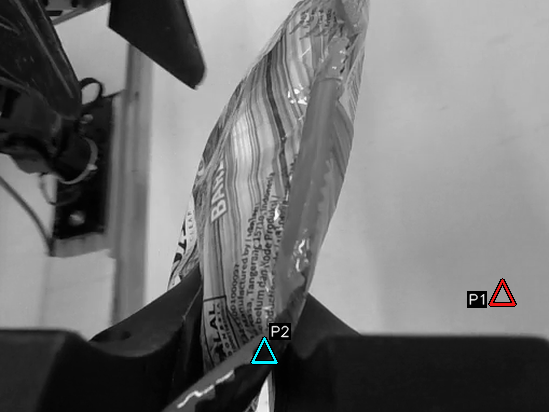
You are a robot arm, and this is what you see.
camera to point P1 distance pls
roughly 343 mm
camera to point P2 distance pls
roughly 71 mm
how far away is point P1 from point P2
roughly 332 mm
